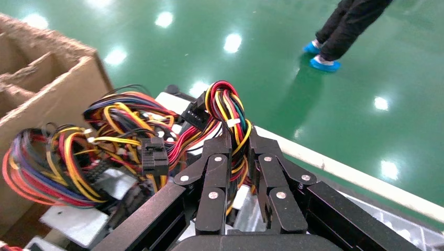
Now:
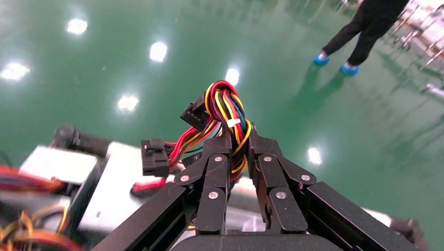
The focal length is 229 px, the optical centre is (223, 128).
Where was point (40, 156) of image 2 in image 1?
[160, 98]
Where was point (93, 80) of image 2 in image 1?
[176, 65]
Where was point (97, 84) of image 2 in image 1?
[179, 68]
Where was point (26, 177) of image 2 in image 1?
[157, 106]
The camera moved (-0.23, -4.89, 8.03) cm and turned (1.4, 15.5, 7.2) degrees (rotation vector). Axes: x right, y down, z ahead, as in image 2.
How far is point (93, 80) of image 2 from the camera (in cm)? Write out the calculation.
Same point in image 1: (176, 65)
Lens distortion: small
Corrected for the turn = (176, 65) rotated by (-1.4, -15.5, -7.2) degrees = (98, 76)
Parallax in x = 98 - 93 = 5 px, too small to triangulate
Estimated depth ≈ 153.8 cm
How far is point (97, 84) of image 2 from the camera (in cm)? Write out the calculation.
Same point in image 1: (179, 68)
Lens distortion: small
Corrected for the turn = (179, 68) rotated by (-1.4, -15.5, -7.2) degrees = (102, 79)
Parallax in x = 102 - 97 = 5 px, too small to triangulate
Estimated depth ≈ 152.5 cm
